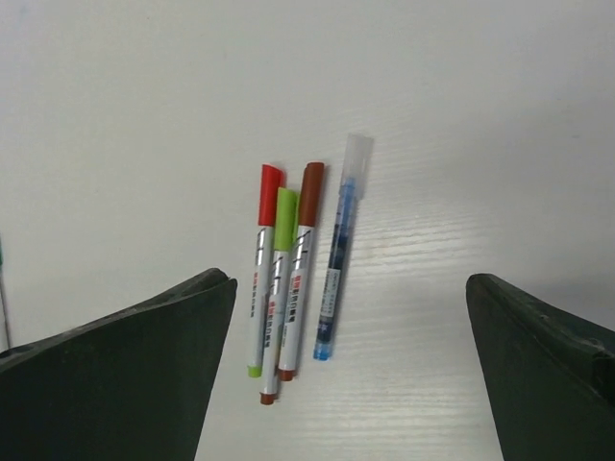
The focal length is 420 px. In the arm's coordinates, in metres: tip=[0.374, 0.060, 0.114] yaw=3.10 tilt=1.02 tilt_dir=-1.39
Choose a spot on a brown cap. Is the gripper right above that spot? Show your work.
Brown cap: at (315, 168)
Going straight down, the gripper lands at: (410, 277)
Gap right in the picture ≈ -0.059 m
Gap up in the picture ≈ 0.069 m
Picture right, in the arm's axes = (cos(yaw), sin(yaw)) = (cos(3.10), sin(3.10)) = (-0.999, 0.042)
Picture up, in the arm's axes = (-sin(yaw), cos(yaw)) = (-0.042, -0.999)
Move = gap right · picture right + gap up · picture up = -0.059 · (-0.999, 0.042) + 0.069 · (-0.042, -0.999) = (0.056, -0.071) m
Goal = tip + move = (0.374, 0.060) + (0.056, -0.071) = (0.430, -0.011) m
Length of the move = √(0.056² + (-0.071)²) = 0.090 m
Lined up (within 0.02 m)? 0.090 ≥ 0.02, so no
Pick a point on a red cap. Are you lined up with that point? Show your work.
Red cap: at (273, 173)
Going straight down, the gripper lands at: (410, 277)
Gap right in the picture ≈ -0.090 m
Gap up in the picture ≈ 0.068 m
Picture right, in the arm's axes = (cos(yaw), sin(yaw)) = (cos(3.10), sin(3.10)) = (-0.999, 0.042)
Picture up, in the arm's axes = (-sin(yaw), cos(yaw)) = (-0.042, -0.999)
Move = gap right · picture right + gap up · picture up = -0.090 · (-0.999, 0.042) + 0.068 · (-0.042, -0.999) = (0.087, -0.072) m
Goal = tip + move = (0.374, 0.060) + (0.087, -0.072) = (0.461, -0.012) m
Length of the move = √(0.087² + (-0.072)²) = 0.113 m
Lined up (within 0.02 m)? 0.113 ≥ 0.02, so no
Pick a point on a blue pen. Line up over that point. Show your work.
Blue pen: at (357, 149)
Going straight down, the gripper lands at: (410, 277)
Gap right in the picture ≈ -0.032 m
Gap up in the picture ≈ 0.081 m
Picture right, in the arm's axes = (cos(yaw), sin(yaw)) = (cos(3.10), sin(3.10)) = (-0.999, 0.042)
Picture up, in the arm's axes = (-sin(yaw), cos(yaw)) = (-0.042, -0.999)
Move = gap right · picture right + gap up · picture up = -0.032 · (-0.999, 0.042) + 0.081 · (-0.042, -0.999) = (0.029, -0.082) m
Goal = tip + move = (0.374, 0.060) + (0.029, -0.082) = (0.403, -0.022) m
Length of the move = √(0.029² + (-0.082)²) = 0.087 m
Lined up already (within 0.02 m)? 0.087 ≥ 0.02, so no
